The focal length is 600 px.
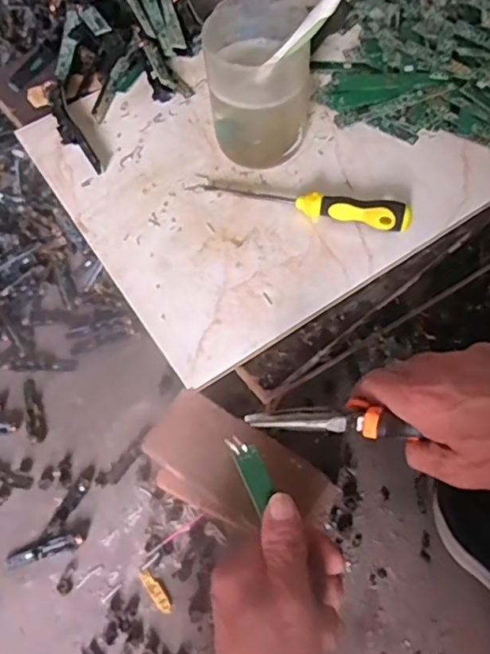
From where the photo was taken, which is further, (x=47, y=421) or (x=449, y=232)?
(x=47, y=421)

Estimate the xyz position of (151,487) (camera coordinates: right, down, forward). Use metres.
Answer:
(-0.126, 0.215, 0.803)

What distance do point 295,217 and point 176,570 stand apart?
506mm

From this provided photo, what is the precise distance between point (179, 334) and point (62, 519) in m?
0.482

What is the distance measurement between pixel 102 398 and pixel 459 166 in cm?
59.0

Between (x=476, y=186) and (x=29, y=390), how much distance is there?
26.25 inches

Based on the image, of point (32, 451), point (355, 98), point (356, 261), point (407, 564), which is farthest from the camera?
point (32, 451)

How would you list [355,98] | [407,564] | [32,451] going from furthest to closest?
[32,451]
[407,564]
[355,98]

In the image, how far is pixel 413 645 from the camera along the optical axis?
707mm

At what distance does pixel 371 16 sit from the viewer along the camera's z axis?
55.0 centimetres

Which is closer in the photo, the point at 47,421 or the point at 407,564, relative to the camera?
the point at 407,564

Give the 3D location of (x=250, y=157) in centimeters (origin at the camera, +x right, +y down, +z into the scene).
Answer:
(0.5, -13.5, 47.8)

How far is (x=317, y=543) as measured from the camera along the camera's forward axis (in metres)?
0.331

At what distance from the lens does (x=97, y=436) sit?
843mm

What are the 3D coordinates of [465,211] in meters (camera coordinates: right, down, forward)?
(0.168, -0.088, 0.457)

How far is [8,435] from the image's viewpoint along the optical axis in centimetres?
83.8

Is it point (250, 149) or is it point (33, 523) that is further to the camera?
point (33, 523)

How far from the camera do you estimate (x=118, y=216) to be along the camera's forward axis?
465mm

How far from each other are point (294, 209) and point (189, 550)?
0.498 meters

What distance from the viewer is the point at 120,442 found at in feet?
2.741

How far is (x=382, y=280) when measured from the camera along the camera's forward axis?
44.7 centimetres

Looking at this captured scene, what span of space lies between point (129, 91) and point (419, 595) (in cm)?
65.4

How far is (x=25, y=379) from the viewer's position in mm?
875
